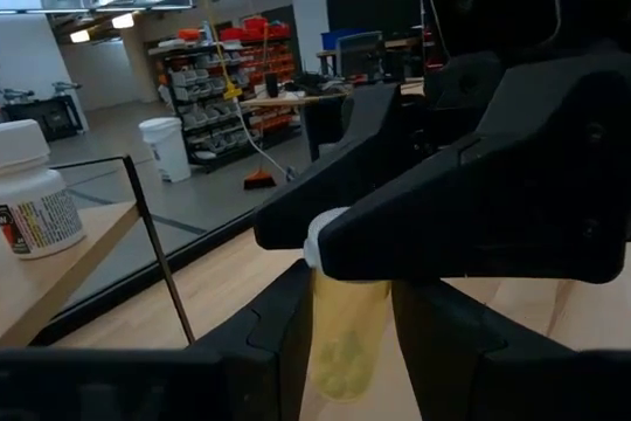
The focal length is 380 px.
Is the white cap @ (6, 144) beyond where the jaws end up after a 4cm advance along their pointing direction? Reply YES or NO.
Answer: YES.
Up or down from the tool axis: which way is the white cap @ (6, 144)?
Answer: Up.
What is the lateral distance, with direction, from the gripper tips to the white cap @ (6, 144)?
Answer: Left by 6.1in.
